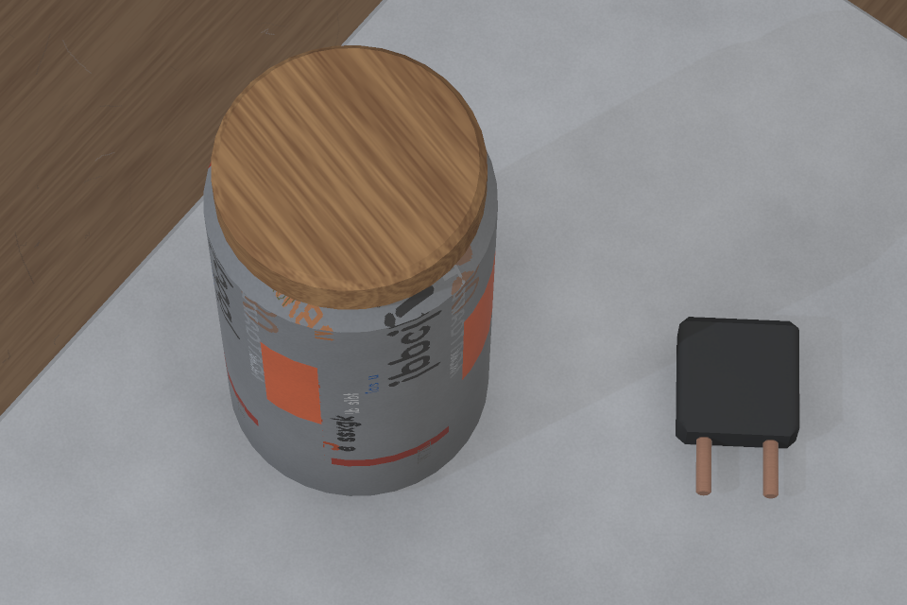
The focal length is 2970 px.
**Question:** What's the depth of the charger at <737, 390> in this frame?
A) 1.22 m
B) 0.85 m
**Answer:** B)

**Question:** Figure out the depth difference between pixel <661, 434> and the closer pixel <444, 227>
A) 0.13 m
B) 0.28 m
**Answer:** A)

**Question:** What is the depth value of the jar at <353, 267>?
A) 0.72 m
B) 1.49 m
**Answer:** A)

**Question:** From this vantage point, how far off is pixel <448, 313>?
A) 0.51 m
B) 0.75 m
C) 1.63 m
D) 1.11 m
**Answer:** B)

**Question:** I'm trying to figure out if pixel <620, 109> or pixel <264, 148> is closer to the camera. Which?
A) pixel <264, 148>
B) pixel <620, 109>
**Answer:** A)

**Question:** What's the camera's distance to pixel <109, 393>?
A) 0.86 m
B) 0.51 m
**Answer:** A)

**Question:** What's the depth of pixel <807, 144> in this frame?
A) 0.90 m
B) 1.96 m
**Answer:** A)

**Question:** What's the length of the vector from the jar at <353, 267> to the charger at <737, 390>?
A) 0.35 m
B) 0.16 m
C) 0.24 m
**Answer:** B)

